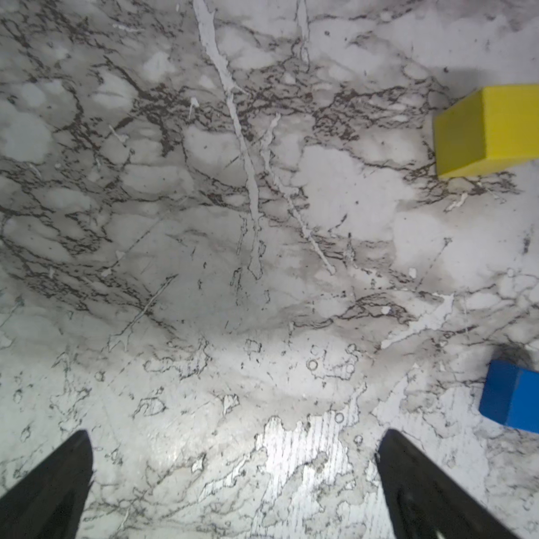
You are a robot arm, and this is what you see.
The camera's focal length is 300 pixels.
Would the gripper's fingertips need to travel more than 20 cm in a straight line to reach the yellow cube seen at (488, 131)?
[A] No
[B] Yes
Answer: A
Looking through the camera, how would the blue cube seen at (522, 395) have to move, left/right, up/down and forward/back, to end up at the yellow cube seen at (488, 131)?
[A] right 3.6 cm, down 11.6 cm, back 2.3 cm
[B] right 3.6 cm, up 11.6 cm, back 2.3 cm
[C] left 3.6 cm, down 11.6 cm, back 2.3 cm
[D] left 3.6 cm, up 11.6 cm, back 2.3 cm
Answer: D
